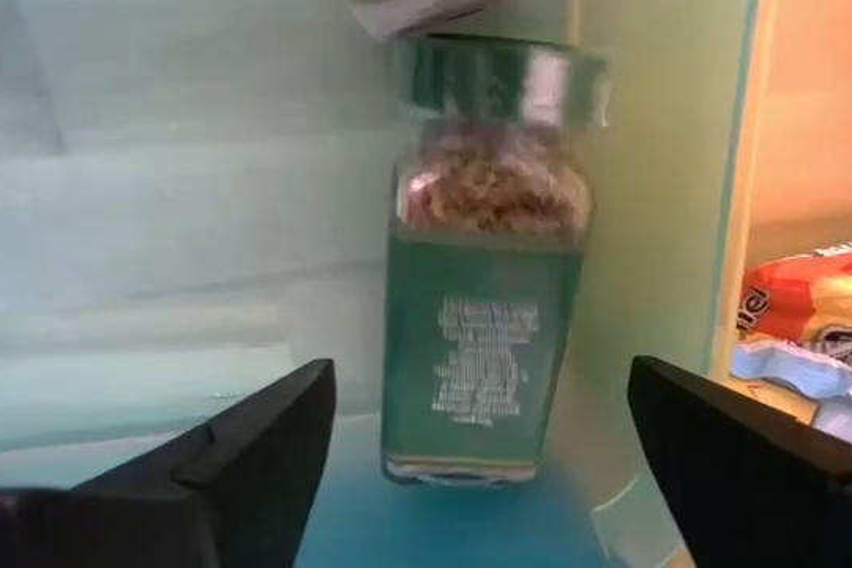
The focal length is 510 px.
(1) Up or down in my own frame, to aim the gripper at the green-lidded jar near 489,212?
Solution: up
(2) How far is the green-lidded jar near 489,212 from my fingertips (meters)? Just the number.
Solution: 0.035
